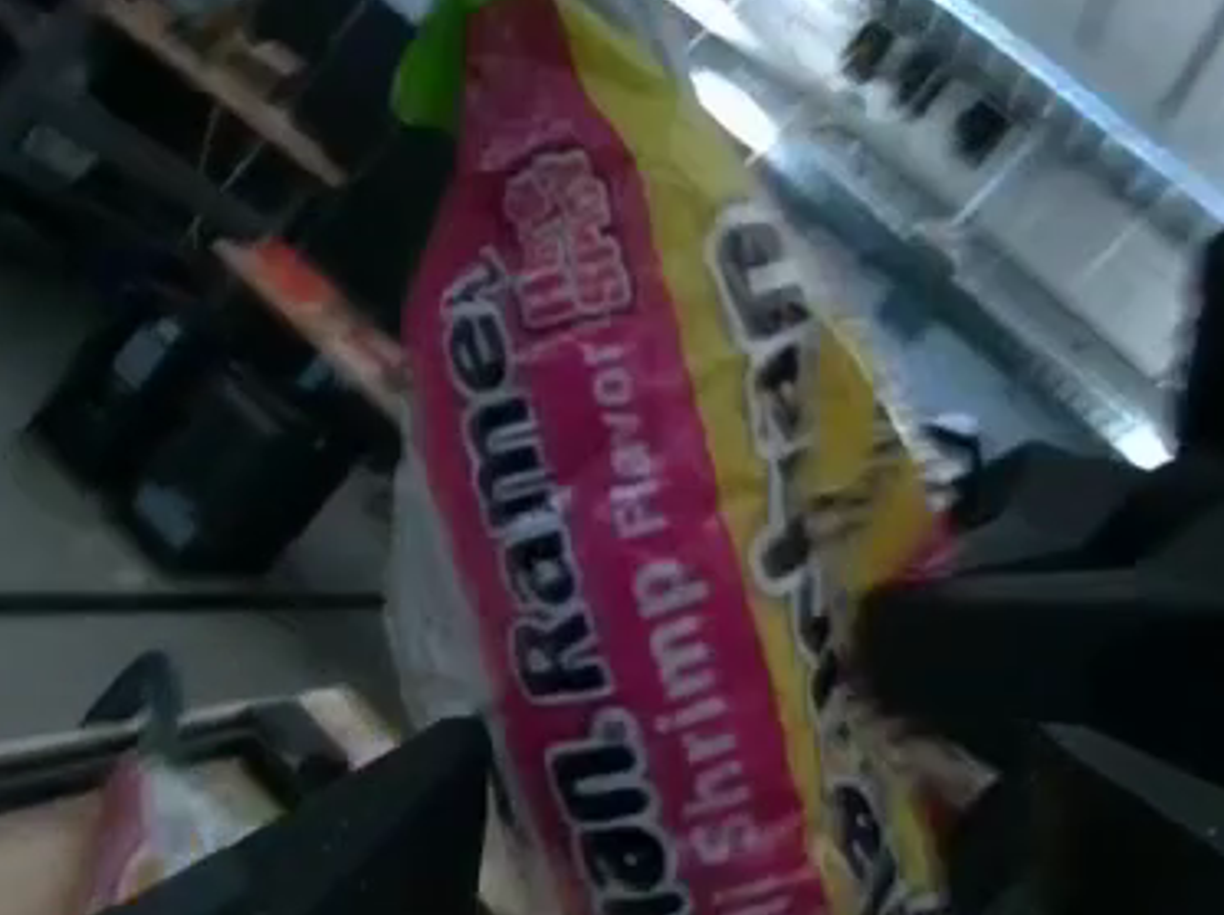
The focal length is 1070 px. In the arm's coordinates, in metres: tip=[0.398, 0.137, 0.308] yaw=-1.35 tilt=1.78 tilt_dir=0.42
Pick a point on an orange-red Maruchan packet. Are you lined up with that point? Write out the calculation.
Orange-red Maruchan packet: pixel (674, 480)
Where the gripper would land if lowered vertically: (769, 773)
Gap right in the picture ≈ -0.027 m
Gap up in the picture ≈ -0.005 m, ignoring height (the point only appears above the landing spot because of the viewpoint)
Picture right, in the arm's axes = (cos(yaw), sin(yaw)) = (cos(-1.35), sin(-1.35)) = (0.219, -0.976)
Picture up, in the arm's axes = (-sin(yaw), cos(yaw)) = (0.976, 0.219)
Move = gap right * picture right + gap up * picture up = -0.027 * (0.219, -0.976) + (-0.005) * (0.976, 0.219) = (-0.011, 0.025) m
Goal = tip + move = (0.398, 0.137) + (-0.011, 0.025) = (0.387, 0.162) m
Length of the move = sqrt((-0.011)^2 + 0.025^2) = 0.027 m
Lined up (within 0.02 m)? 0.027 >= 0.02, so no
